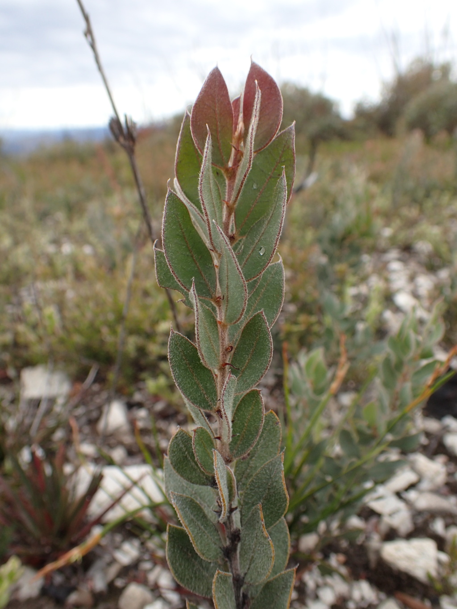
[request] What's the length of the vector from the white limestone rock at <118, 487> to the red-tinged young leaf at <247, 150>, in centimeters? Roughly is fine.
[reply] Best guess: 30 centimeters.
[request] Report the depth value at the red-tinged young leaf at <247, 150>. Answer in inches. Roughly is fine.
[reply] I'd say 5 inches.
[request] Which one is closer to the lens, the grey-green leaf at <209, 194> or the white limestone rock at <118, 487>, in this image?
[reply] The closer one is the grey-green leaf.
